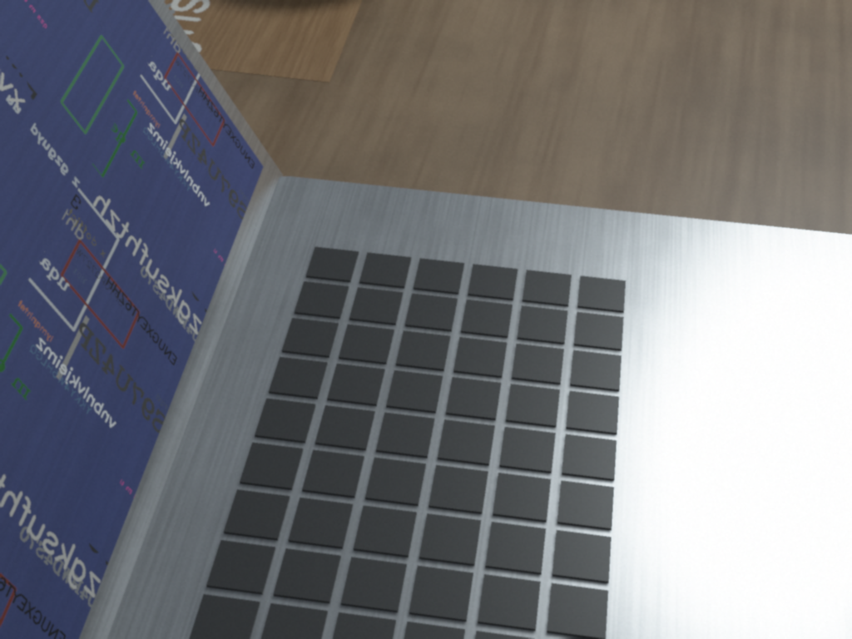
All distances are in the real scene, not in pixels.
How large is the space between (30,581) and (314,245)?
181 mm

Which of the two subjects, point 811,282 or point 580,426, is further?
point 811,282

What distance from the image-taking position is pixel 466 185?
536 mm

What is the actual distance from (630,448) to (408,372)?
0.247 ft

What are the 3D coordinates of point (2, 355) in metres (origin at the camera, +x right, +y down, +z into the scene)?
(-0.111, 0.010, 0.357)

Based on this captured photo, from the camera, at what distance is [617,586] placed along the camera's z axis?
0.38 m

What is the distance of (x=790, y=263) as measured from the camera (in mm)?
486

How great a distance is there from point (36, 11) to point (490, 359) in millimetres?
178

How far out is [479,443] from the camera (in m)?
0.42

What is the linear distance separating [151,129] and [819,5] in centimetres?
35.1

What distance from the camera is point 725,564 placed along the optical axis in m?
0.39

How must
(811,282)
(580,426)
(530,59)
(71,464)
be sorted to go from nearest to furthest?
1. (71,464)
2. (580,426)
3. (811,282)
4. (530,59)

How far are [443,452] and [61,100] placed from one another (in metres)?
0.16

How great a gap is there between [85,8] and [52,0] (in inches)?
0.63

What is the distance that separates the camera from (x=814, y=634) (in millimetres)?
371

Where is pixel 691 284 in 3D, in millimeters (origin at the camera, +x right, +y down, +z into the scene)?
(93, -12, 477)

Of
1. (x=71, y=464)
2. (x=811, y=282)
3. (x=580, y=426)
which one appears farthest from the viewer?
(x=811, y=282)

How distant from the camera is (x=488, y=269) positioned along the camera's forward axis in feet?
1.57

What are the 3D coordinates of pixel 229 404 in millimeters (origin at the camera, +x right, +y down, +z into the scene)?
(-62, 27, 430)

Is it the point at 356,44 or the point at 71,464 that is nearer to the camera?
the point at 71,464

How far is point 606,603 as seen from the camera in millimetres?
376

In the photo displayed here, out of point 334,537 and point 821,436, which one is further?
point 821,436

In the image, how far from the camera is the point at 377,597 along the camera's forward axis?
1.234 feet
